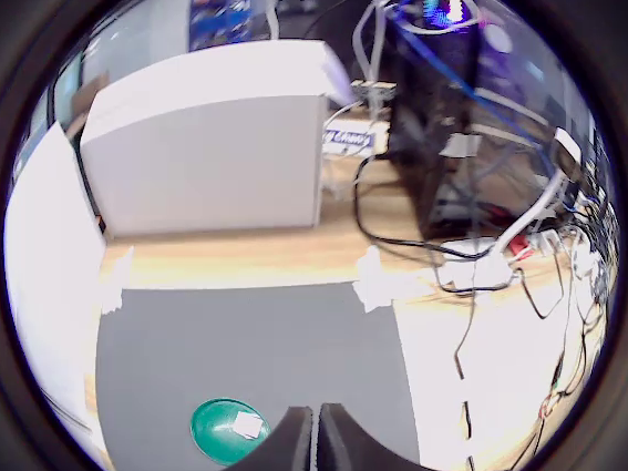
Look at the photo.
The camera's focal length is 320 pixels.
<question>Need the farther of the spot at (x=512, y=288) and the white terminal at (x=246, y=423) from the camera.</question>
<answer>The spot at (x=512, y=288), by depth.</answer>
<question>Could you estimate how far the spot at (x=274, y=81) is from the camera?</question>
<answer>Close to 27.1 centimeters.</answer>
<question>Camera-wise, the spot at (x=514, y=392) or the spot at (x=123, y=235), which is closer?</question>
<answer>The nearer one is the spot at (x=514, y=392).</answer>
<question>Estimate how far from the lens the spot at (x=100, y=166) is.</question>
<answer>The spot at (x=100, y=166) sits about 29.1 centimeters away.</answer>
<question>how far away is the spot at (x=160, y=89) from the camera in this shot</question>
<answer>Somewhere near 26.2 centimeters.</answer>
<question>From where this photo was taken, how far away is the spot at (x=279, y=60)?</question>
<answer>27.2 centimeters from the camera.</answer>
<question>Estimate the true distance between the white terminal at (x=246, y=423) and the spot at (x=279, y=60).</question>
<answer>Estimated: 36.8 centimeters.</answer>
